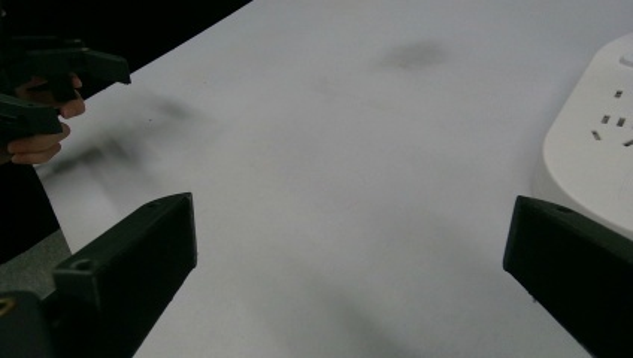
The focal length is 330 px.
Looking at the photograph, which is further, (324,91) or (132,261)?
(324,91)

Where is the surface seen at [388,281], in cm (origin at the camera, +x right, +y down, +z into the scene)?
(4.0, 5.7, 17.9)

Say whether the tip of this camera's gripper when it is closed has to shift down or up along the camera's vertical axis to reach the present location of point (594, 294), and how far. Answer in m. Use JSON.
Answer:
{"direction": "down", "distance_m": 0.017}

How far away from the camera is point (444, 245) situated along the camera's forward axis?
184 millimetres

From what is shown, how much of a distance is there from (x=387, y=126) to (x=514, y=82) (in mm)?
106

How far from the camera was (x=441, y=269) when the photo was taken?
0.574ft

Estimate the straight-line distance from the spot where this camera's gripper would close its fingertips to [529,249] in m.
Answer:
0.06

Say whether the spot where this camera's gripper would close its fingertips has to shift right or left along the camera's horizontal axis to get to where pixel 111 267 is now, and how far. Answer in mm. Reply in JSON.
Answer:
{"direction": "left", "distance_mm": 47}

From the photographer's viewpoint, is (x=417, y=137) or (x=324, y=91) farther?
(x=324, y=91)

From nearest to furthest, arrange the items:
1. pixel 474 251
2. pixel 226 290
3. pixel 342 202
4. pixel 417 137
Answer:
pixel 474 251 < pixel 226 290 < pixel 342 202 < pixel 417 137

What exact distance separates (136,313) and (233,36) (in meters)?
0.52

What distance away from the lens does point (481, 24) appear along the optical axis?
328 mm

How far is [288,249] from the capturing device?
21.2 centimetres

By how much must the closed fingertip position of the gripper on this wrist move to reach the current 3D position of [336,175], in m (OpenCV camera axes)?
(0.007, -0.009, 0.132)

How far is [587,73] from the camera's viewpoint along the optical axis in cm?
20.2

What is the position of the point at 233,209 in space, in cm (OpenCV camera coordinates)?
(-6.4, 2.4, 25.2)

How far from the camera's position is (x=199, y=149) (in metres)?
0.32

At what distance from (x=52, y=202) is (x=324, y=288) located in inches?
12.39

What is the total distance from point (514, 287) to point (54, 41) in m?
0.43

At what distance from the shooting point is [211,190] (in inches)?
10.83

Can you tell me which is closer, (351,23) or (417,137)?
(417,137)

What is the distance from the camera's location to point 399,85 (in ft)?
0.98

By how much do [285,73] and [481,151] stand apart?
23.9 cm

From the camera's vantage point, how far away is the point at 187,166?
308 mm

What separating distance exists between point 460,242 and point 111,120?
44.2 cm

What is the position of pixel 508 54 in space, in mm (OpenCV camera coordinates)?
(169, -109, 283)

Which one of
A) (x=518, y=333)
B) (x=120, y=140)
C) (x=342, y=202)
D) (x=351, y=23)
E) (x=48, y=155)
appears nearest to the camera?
(x=518, y=333)
